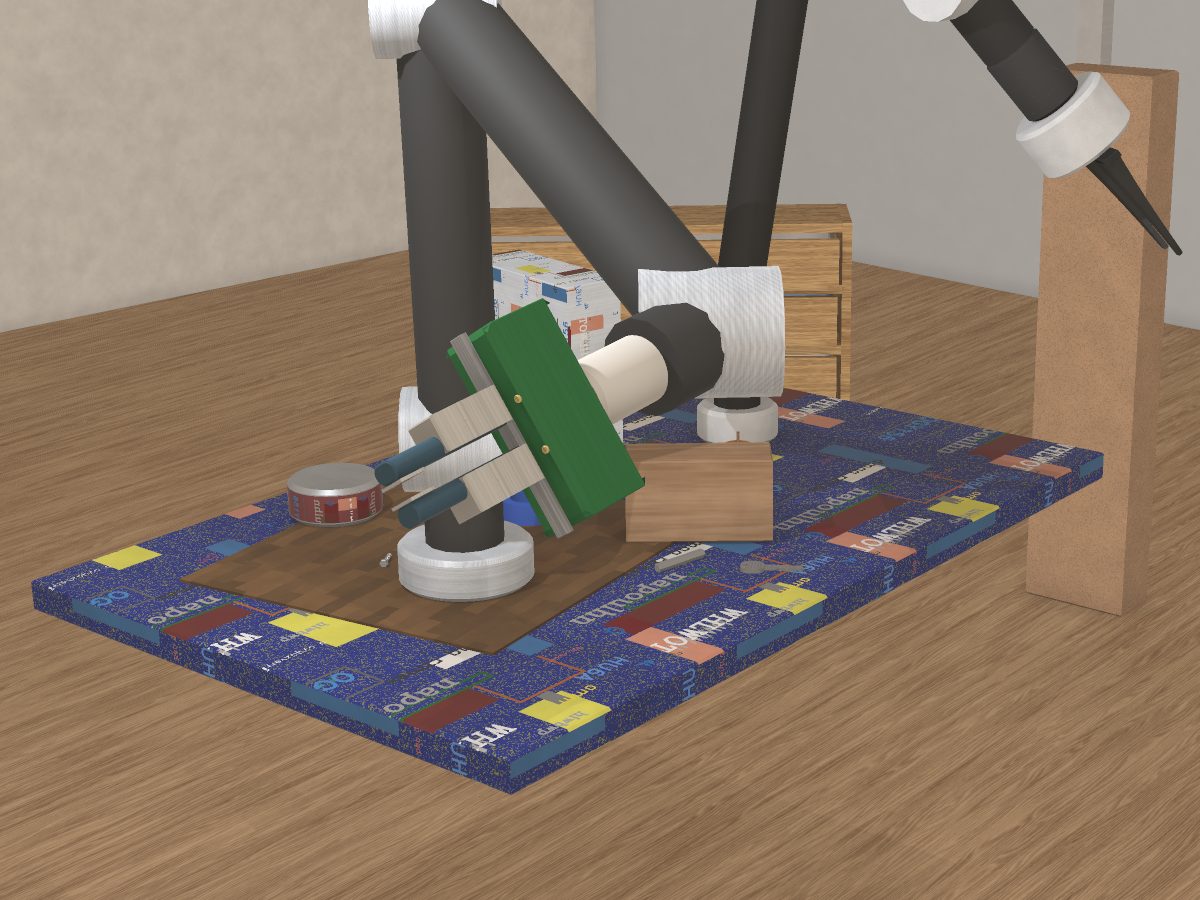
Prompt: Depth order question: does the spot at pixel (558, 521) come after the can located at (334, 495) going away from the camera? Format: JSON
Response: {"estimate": false}

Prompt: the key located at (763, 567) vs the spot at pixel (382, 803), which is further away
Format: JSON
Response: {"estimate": "spot at pixel (382, 803)"}

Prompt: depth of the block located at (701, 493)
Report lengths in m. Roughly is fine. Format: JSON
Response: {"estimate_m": 1.8}

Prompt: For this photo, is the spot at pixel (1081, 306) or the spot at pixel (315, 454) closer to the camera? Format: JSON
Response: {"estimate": "spot at pixel (1081, 306)"}

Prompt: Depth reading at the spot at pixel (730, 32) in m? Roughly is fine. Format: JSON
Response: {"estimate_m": 6.0}

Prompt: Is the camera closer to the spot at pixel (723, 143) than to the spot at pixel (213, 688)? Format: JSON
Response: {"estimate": false}

